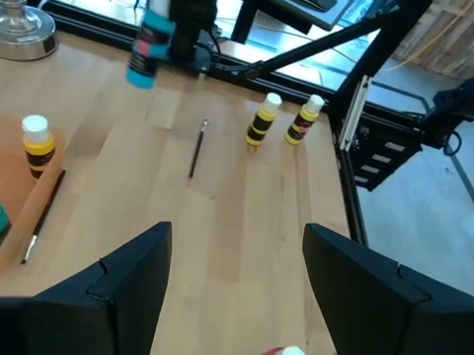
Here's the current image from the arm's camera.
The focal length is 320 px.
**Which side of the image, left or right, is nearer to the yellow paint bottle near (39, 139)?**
Left.

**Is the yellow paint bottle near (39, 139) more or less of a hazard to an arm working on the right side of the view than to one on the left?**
Less.

